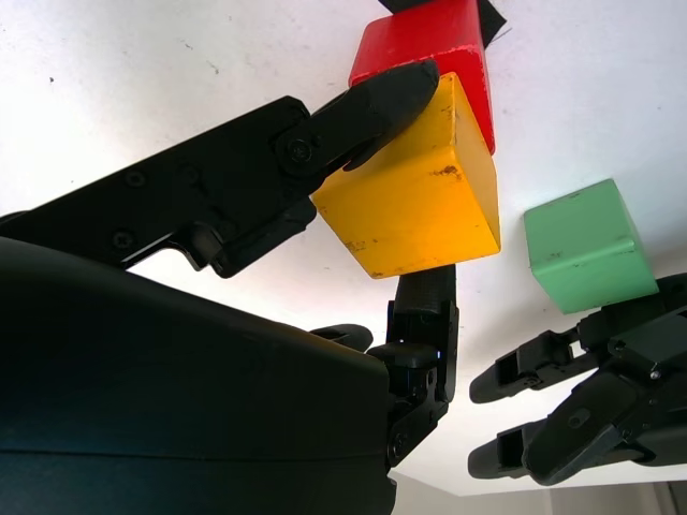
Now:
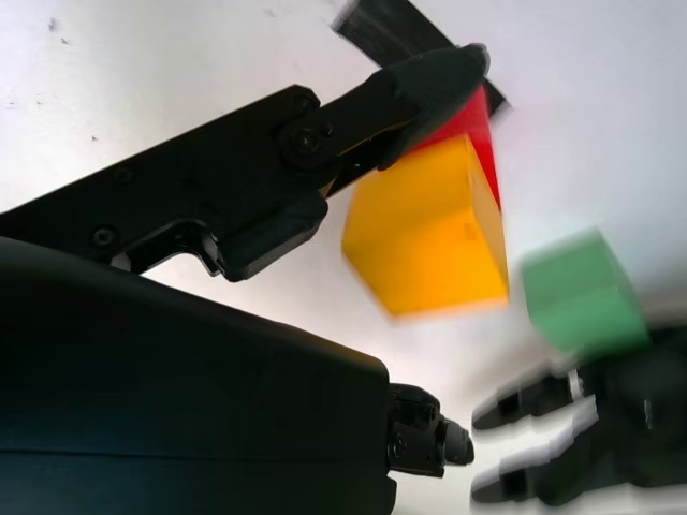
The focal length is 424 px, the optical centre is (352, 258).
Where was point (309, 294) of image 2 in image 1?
[297, 254]
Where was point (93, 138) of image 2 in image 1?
[52, 79]
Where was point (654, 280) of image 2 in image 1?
[671, 234]
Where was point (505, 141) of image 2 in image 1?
[501, 67]
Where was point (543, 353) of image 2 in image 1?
[547, 317]
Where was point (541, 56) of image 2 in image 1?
out of view
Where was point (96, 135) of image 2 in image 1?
[55, 76]
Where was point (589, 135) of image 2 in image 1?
[601, 60]
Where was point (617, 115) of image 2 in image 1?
[636, 31]
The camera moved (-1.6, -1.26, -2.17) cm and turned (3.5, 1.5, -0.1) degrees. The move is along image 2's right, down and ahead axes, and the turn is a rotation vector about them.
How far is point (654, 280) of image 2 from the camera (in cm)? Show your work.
In image 1: (671, 234)
Lens distortion: small
Corrected for the turn = (671, 234) rotated by (-3.5, -1.5, 0.1) degrees = (653, 261)
Shift in y = 261 - 280 = -19 px
Pixels from centre = 261 - 258 = 3 px
Depth = (focal length · move down - pixels from centre · move ahead) / shift = (424 · (-1.26) - 3 · (-2.17)) / (-19) = (-534.24 - (-6.51)) / (-19) = -527.73 / (-19) = 27.8 cm
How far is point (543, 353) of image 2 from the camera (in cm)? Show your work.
In image 1: (547, 317)
Lens distortion: small
Corrected for the turn = (547, 317) rotated by (-3.5, -1.5, 0.1) degrees = (536, 343)
Shift in y = 343 - 353 = -10 px
Pixels from centre = 343 - 258 = 85 px
Depth = (focal length · move down - pixels from centre · move ahead) / shift = (424 · (-1.26) - 85 · (-2.17)) / (-10) = (-534.24 - (-184.45)) / (-10) = -349.79 / (-10) = 35.0 cm
